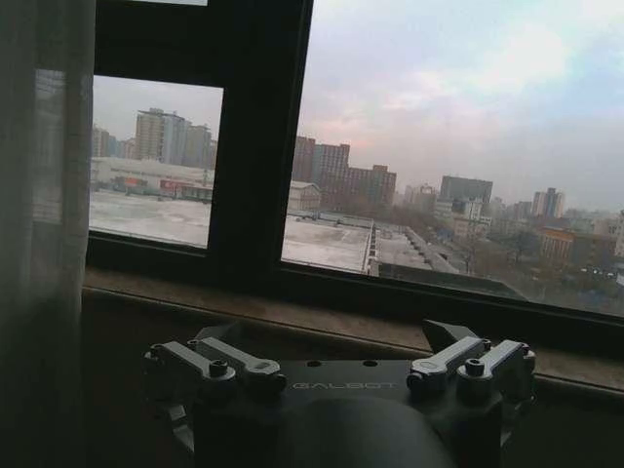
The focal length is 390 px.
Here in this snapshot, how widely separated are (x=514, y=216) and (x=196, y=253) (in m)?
0.469

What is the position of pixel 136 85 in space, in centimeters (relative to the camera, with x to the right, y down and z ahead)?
(-28.7, -25.3, 62.4)

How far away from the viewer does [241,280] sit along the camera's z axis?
0.581m

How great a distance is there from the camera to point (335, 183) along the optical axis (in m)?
0.574

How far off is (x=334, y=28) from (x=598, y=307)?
53.7cm

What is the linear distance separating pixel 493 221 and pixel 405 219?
12.2 centimetres

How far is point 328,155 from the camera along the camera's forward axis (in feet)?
1.862

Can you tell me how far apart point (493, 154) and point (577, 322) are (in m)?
0.253

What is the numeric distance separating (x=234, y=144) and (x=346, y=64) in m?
0.199

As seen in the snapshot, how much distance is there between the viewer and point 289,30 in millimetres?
541

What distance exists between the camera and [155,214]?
647 mm

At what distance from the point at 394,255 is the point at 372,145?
16.3cm

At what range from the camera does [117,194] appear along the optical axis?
0.644 meters

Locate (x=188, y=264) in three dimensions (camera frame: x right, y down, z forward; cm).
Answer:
(-19.1, 3.7, 59.2)

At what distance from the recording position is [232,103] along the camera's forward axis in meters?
0.568

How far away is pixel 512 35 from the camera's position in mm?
525

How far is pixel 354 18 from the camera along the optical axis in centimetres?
54.3

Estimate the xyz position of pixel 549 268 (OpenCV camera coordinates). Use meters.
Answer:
(0.331, 0.040, 0.537)
